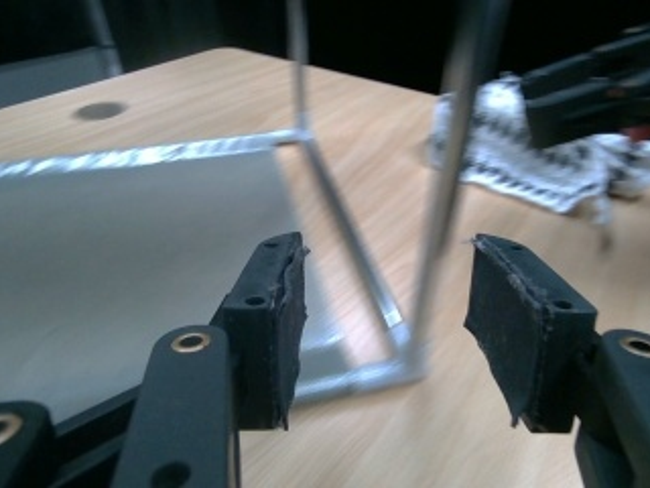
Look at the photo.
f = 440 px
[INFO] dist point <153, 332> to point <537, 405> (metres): 0.203
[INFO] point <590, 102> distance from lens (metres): 0.200
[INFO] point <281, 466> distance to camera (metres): 0.177
